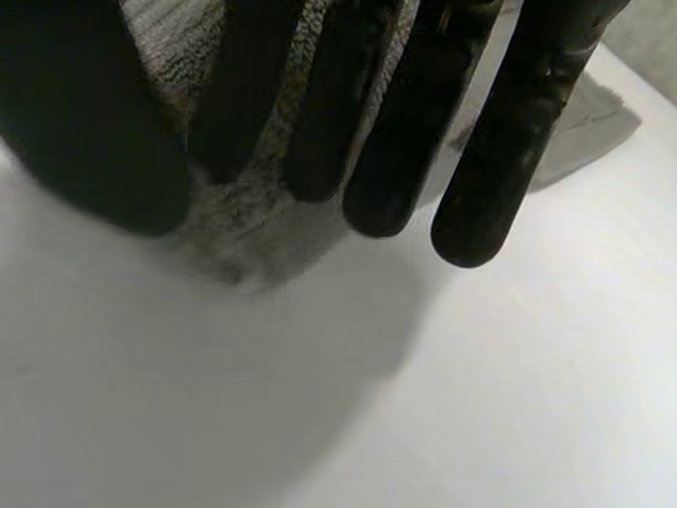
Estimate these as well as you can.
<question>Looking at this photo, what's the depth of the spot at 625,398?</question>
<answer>I'd say 18.6 cm.</answer>
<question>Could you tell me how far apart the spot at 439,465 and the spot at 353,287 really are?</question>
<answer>~4.6 cm</answer>
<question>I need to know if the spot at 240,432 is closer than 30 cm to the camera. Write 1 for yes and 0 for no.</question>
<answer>1</answer>
